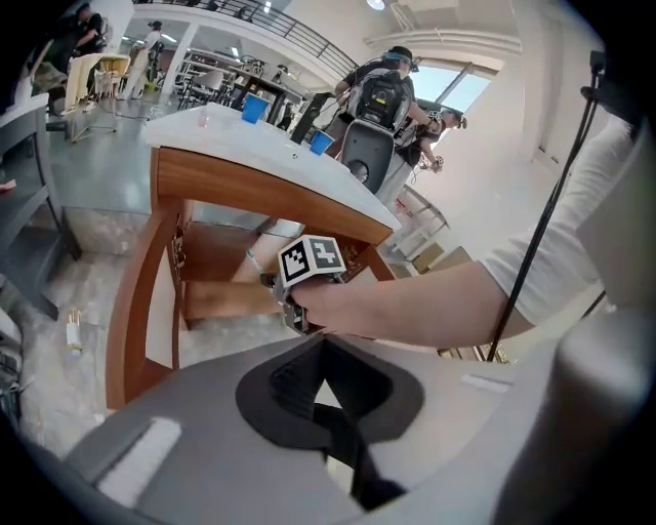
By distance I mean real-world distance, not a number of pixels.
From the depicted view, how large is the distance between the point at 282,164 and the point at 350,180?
36.1cm

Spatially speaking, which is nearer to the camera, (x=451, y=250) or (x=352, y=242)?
(x=352, y=242)

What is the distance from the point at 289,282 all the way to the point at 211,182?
0.186 m

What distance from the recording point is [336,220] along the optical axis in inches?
13.16

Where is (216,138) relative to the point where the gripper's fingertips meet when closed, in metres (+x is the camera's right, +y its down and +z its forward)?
(-0.144, -0.205, 0.031)

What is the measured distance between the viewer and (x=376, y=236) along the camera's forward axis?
44.6cm

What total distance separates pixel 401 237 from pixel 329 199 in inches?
72.17

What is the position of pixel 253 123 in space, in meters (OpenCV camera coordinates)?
(-0.202, -0.386, 0.331)

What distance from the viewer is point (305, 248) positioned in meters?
0.228

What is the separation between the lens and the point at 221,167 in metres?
0.166

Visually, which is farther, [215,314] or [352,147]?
[352,147]

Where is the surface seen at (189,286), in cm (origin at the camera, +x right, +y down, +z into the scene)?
(-57.7, 11.5, 52.9)

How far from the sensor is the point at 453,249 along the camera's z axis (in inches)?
68.70

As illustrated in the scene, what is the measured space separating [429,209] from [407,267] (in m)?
0.873

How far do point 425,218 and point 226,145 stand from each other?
215.9 centimetres

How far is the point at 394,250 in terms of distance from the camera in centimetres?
187.4

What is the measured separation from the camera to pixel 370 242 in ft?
1.505

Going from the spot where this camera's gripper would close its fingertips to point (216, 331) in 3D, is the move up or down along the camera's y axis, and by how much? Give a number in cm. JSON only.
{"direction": "down", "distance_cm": 28.0}

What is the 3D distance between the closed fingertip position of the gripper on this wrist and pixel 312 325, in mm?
163

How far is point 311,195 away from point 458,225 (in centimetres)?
236.1

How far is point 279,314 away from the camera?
0.834 meters

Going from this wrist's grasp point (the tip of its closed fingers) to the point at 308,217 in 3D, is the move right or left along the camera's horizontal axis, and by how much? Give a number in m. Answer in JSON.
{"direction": "left", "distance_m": 0.041}

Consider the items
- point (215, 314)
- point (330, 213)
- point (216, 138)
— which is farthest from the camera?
point (215, 314)

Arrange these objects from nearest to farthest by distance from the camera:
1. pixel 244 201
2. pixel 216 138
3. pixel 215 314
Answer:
pixel 216 138
pixel 244 201
pixel 215 314

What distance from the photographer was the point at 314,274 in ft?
0.705

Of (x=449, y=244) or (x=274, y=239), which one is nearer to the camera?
(x=274, y=239)

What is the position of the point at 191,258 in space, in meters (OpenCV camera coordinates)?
(-0.377, -0.002, 0.357)
